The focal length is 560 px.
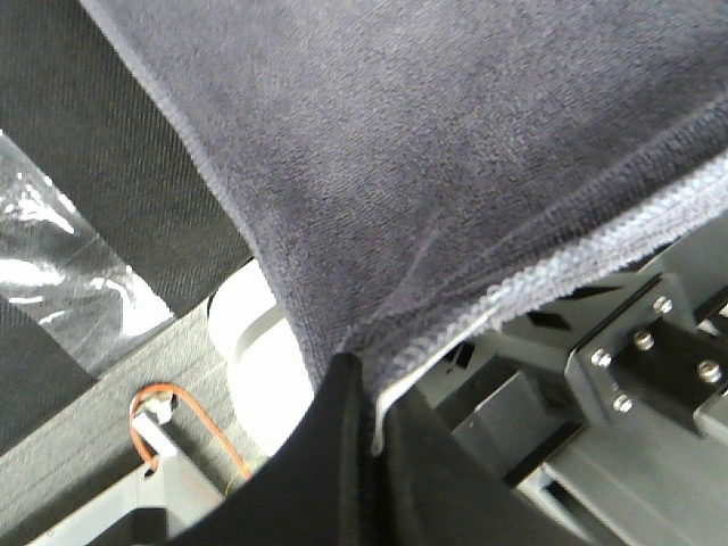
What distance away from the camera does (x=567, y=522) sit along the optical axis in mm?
417

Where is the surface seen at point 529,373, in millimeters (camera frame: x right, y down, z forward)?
(114, 86, 384)

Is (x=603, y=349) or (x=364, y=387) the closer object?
(x=364, y=387)

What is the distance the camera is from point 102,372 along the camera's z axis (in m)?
0.262

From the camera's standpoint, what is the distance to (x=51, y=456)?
0.945m

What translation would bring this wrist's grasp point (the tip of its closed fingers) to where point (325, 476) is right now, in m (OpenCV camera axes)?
(-0.005, -0.002, -0.047)

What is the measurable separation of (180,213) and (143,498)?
0.828 meters

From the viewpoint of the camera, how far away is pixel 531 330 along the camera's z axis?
1.232 feet

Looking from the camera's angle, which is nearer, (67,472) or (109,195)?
(109,195)

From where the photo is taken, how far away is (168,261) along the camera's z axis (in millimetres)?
260

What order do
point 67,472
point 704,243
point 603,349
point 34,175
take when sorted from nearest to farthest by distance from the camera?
point 34,175
point 603,349
point 704,243
point 67,472

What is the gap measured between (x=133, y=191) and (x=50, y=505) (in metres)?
0.956

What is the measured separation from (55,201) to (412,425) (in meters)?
0.208

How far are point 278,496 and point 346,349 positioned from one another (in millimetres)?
47

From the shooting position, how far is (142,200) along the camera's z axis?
0.249m

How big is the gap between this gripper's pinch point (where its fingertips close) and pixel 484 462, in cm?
32.3

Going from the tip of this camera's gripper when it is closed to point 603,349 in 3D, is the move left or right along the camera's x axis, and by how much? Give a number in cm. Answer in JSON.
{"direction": "right", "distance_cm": 14.0}

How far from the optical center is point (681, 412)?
0.955ft

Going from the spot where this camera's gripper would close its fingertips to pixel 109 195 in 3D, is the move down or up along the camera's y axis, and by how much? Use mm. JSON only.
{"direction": "up", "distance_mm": 55}

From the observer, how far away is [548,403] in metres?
0.393

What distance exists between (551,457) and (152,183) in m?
0.343

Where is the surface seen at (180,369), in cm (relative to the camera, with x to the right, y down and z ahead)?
(-31.8, 21.2, 98.8)

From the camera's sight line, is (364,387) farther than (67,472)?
No

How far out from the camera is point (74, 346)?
0.835ft

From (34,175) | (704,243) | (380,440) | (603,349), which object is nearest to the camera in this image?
(380,440)

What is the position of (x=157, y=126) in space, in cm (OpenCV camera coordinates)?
(-8.8, -5.2, 24.3)

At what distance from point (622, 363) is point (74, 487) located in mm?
972
